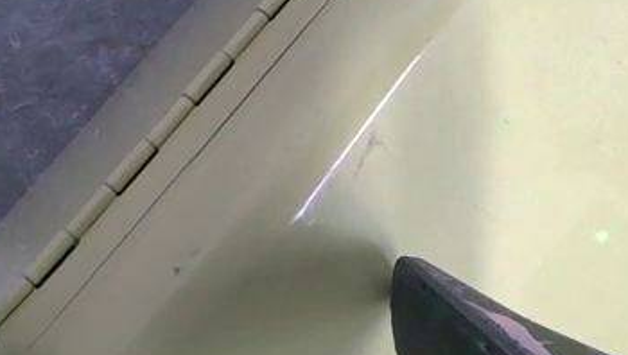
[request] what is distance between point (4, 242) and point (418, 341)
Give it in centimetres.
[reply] Around 20.9cm
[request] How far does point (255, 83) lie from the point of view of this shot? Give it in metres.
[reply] Around 0.150m
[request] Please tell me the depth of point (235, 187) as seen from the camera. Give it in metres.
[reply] Around 0.140m
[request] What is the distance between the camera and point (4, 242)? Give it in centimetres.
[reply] Around 29.2cm
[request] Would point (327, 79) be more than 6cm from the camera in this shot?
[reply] Yes
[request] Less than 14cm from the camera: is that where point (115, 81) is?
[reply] No
